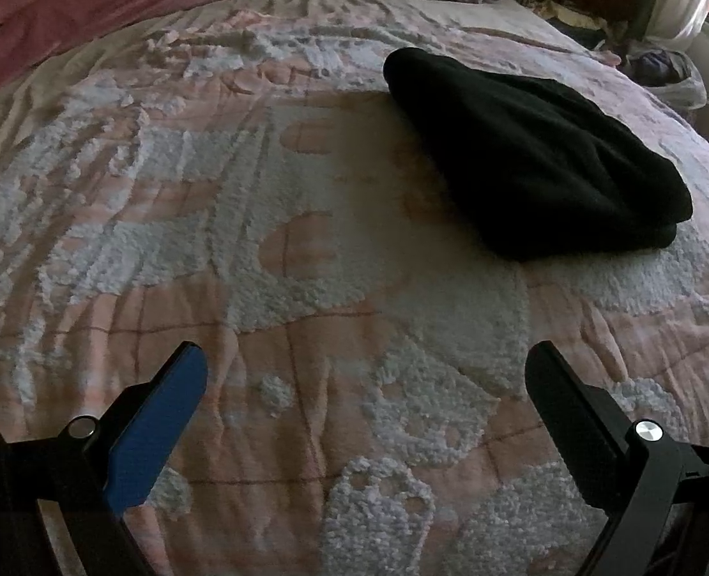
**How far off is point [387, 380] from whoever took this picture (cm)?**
17.9cm

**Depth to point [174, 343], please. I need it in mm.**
178mm

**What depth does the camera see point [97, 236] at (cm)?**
21.2cm

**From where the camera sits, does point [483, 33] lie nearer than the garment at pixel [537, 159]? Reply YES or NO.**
NO

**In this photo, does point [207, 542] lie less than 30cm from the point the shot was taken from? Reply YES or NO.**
YES

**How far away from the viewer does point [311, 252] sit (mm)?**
221mm

